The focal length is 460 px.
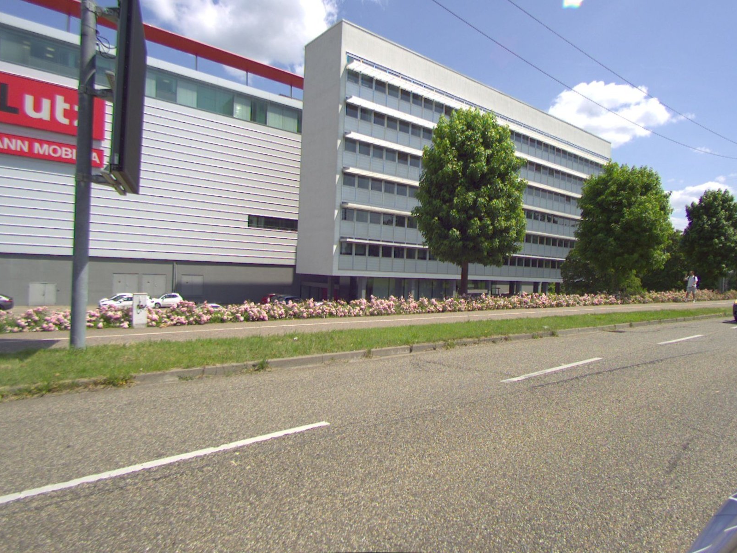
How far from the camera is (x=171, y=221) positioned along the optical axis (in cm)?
5218

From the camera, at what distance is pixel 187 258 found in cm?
5342

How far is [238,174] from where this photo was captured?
56690 millimetres

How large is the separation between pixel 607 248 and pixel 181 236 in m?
44.6

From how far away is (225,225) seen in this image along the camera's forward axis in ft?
184

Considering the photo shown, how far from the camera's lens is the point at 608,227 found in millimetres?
25251

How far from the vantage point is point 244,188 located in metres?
57.3

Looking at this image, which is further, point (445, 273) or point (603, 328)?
point (445, 273)

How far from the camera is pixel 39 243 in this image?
44.9m

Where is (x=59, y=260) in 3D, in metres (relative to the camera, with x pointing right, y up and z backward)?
(-30.79, 1.54, -46.15)

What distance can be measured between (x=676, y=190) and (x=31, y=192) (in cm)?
5313

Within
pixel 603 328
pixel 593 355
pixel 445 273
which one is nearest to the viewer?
pixel 593 355

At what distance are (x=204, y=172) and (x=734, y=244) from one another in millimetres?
51014

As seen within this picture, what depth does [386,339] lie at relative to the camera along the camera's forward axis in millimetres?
9207

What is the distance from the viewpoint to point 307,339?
9.31 metres

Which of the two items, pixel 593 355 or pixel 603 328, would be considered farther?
pixel 603 328

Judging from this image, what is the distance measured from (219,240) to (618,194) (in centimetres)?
4426

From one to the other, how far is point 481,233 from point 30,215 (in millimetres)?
45583

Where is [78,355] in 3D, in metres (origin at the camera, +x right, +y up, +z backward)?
(-4.35, -1.15, -6.96)

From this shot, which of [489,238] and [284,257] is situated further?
[284,257]

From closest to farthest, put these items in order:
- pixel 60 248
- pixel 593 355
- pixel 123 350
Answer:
pixel 123 350 < pixel 593 355 < pixel 60 248

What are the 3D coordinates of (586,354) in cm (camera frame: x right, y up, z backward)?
(415, -143, -864)

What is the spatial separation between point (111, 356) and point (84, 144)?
3.27 m
